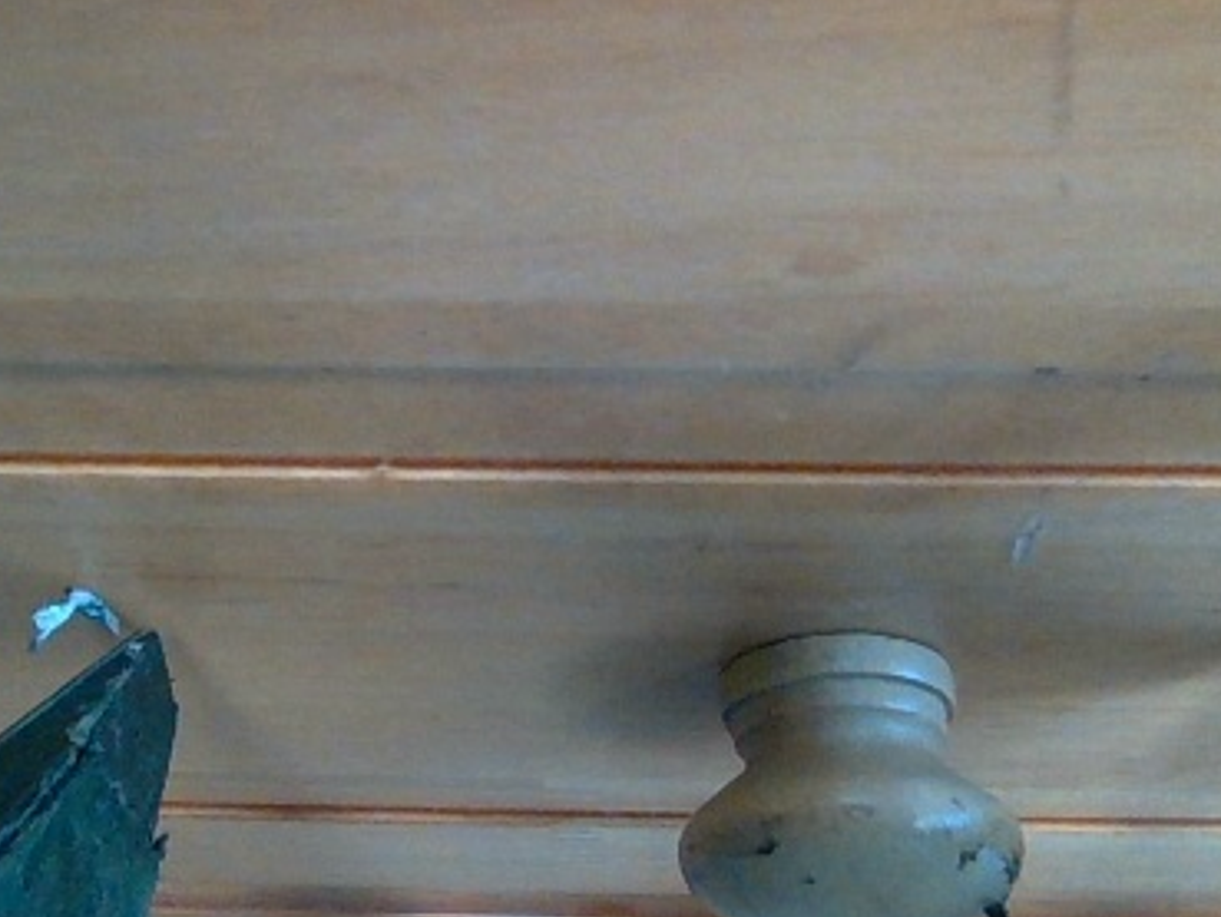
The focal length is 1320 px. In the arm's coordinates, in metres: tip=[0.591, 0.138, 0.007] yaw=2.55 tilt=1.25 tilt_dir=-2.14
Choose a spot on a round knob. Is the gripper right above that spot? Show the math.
Round knob: pixel (848, 789)
Spot straight below the gripper: (693, 665)
Gap right in the picture ≈ 0.010 m
Gap up in the picture ≈ -0.011 m
Picture right, in the arm's axes = (cos(yaw), sin(yaw)) = (cos(2.55), sin(2.55)) = (-0.830, 0.558)
Picture up, in the arm's axes = (-sin(yaw), cos(yaw)) = (-0.558, -0.830)
Move = gap right × picture right + gap up × picture up = 0.010 × (-0.830, 0.558) + (-0.011) × (-0.558, -0.830) = (-0.002, 0.015) m
Target = tip + move = (0.591, 0.138) + (-0.002, 0.015) = (0.589, 0.153) m
Length of the move = √((-0.002)² + 0.015²) = 0.015 m
Lined up (within 0.02 m)? 0.015 < 0.02, so yes
